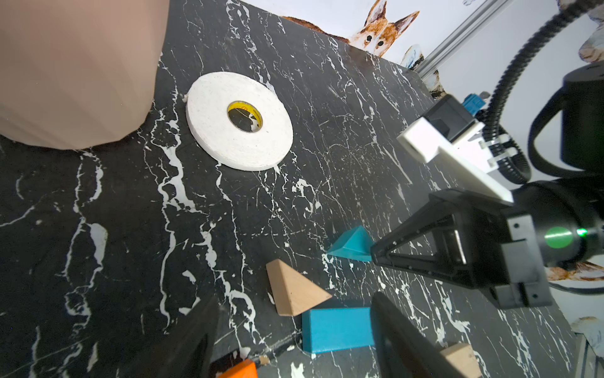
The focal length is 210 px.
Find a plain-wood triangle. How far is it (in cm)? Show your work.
Location: (296, 294)
Edge pixels: (277, 311), (302, 275)
Size in the image = √((302 − 277)² + (311 − 275)²) = 44 px
Physical size ≈ 3.6 cm
Distance from the camera = focal length × physical size / size in the image = 210 × 3.6 / 44 = 17.2 cm
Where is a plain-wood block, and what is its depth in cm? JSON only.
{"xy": [460, 356], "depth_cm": 24.4}
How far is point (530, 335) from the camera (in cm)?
36.1
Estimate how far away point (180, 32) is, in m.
0.26
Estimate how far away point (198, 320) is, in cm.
7.7
